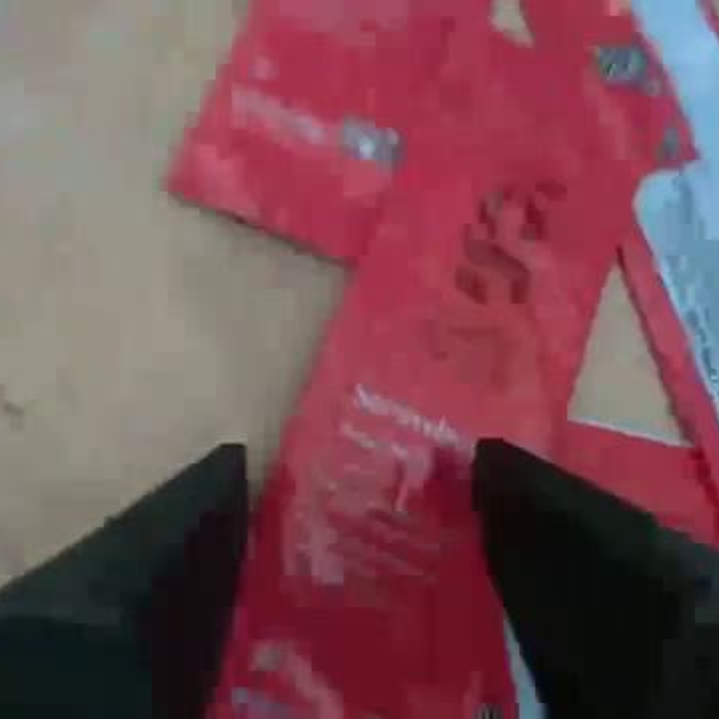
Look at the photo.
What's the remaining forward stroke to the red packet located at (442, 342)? approximately 0.5 inches
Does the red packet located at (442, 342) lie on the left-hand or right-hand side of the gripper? right
